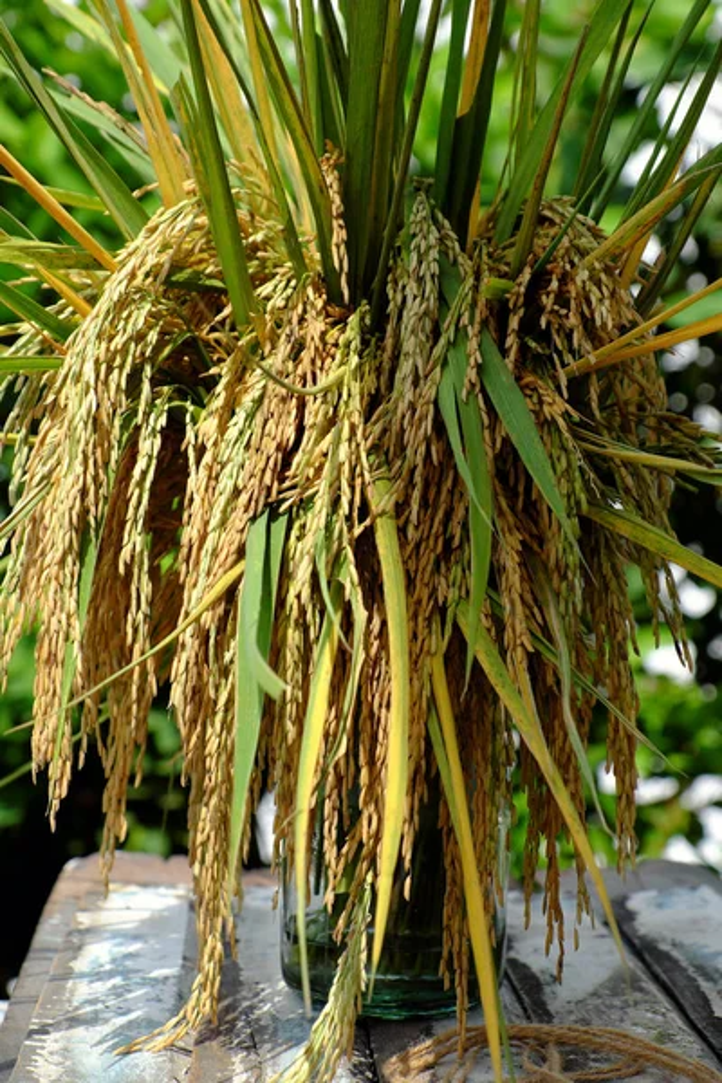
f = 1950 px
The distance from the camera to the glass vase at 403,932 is 92.9 centimeters.
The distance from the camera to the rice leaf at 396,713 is 77.5 centimeters.
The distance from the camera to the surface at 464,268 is 85.2 centimeters.
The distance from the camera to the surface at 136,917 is 112.7 centimeters.
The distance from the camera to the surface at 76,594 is 85.6 centimeters.
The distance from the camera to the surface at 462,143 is 88.8 centimeters.
